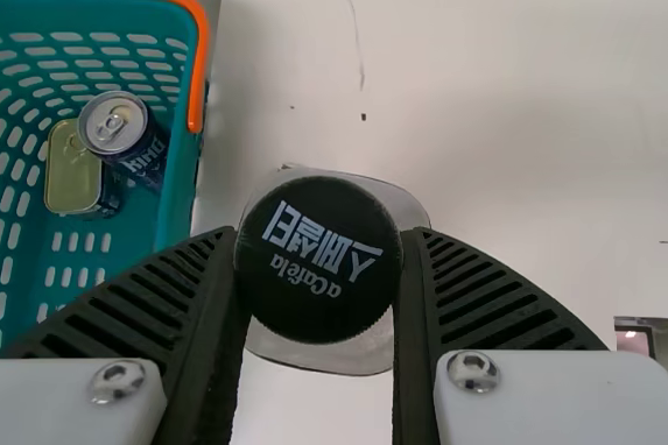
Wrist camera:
the dark cap at pixel 318,263 real width: 0.039 m
farther from lens, the flat tin at pixel 71,175 or the drink can at pixel 147,156: the flat tin
